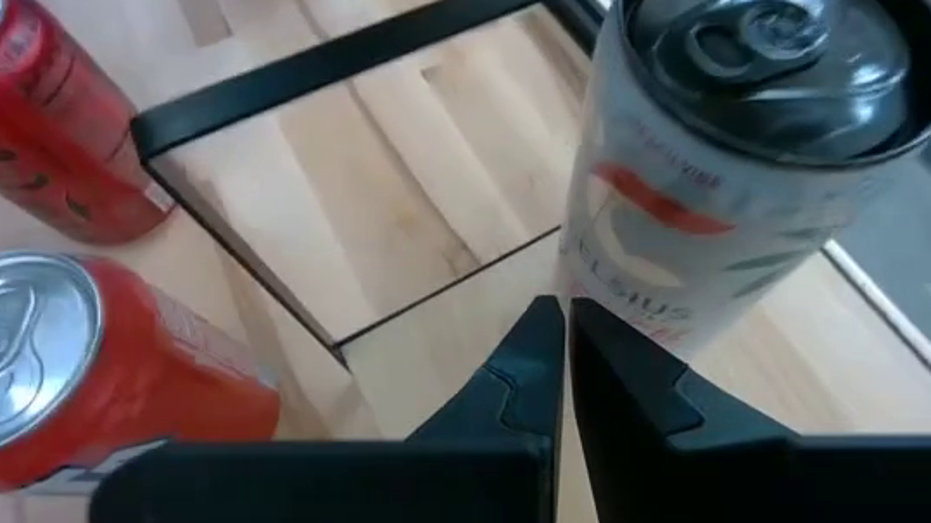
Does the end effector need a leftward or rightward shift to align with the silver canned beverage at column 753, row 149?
Right
